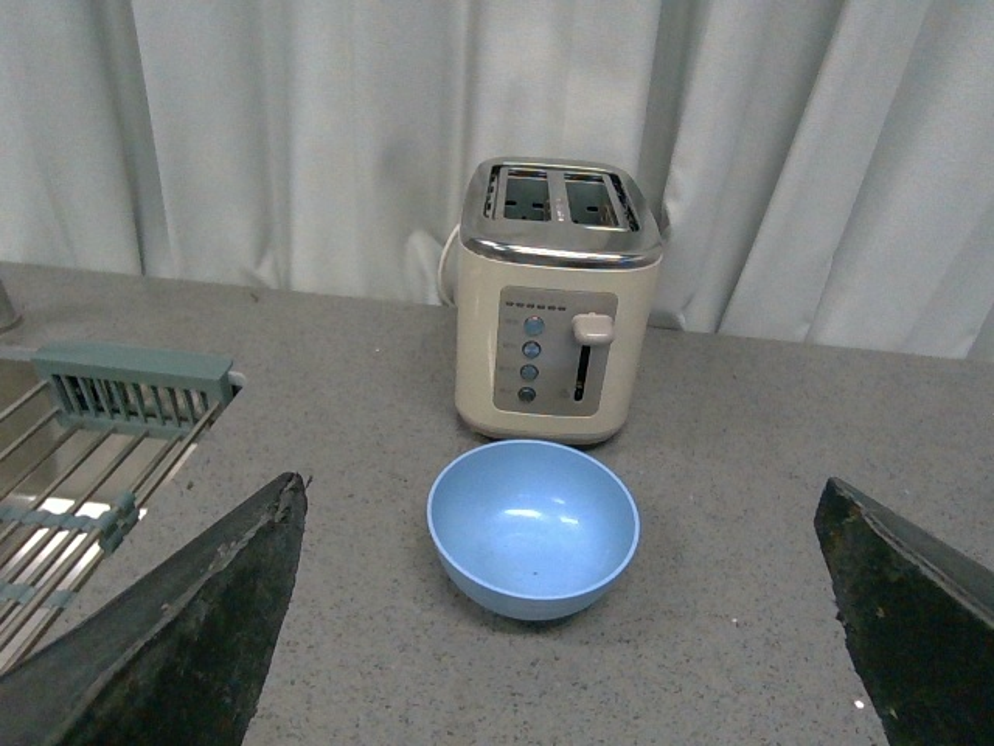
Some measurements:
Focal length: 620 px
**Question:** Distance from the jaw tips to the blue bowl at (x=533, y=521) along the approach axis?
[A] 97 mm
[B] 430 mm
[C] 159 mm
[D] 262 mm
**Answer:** [D]

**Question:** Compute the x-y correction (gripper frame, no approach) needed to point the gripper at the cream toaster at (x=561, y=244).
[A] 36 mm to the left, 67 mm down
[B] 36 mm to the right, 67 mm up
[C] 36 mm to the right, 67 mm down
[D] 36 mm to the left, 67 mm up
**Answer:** [C]

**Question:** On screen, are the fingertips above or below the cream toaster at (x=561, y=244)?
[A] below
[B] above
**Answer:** [A]

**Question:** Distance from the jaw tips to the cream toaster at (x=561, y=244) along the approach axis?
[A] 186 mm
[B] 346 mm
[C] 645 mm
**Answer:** [B]

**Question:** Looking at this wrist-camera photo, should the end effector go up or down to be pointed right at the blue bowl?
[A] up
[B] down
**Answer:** [B]

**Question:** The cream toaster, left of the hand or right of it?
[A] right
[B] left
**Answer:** [A]

